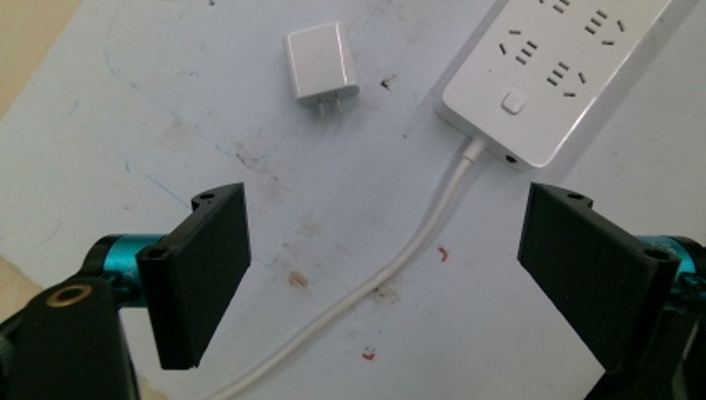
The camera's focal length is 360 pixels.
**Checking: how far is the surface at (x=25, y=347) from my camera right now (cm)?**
That's 5.3 centimeters.

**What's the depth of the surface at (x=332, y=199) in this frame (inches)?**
Depth: 10.9 inches.

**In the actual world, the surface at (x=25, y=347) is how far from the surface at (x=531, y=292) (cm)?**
Somewhere around 28.2 centimeters.

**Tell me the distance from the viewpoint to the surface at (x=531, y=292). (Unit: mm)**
The camera is 265 millimeters from the surface at (x=531, y=292).

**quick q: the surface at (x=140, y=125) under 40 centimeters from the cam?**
yes

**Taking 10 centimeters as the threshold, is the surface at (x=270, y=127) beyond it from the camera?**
yes

